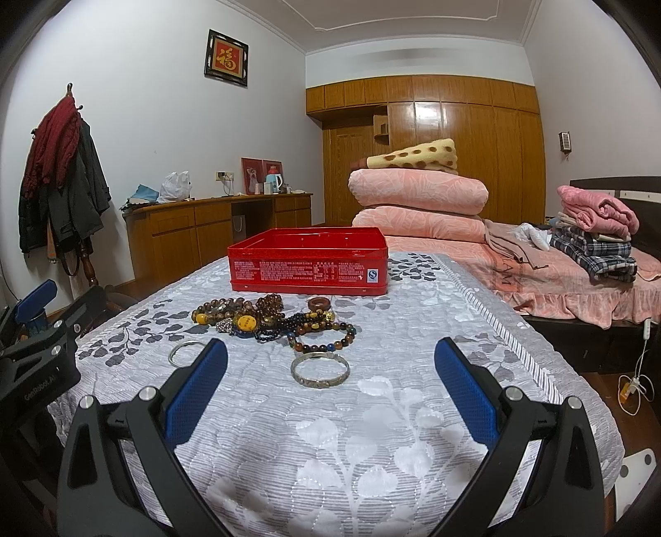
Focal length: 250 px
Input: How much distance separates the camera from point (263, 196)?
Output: It's 2.2 metres away.
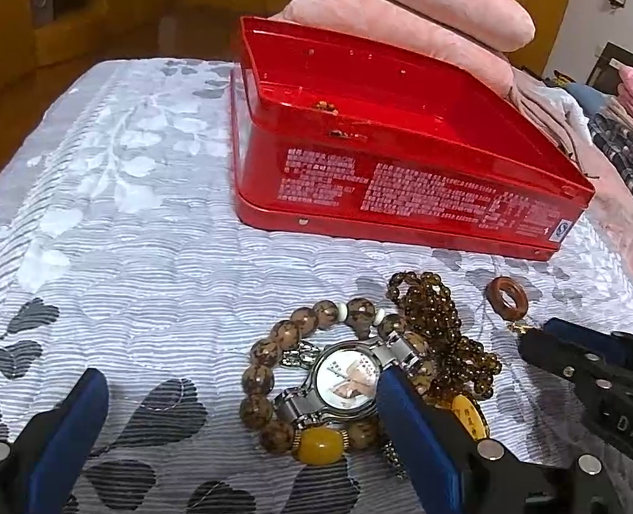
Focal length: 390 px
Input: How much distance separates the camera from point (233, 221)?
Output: It's 0.2 metres away.
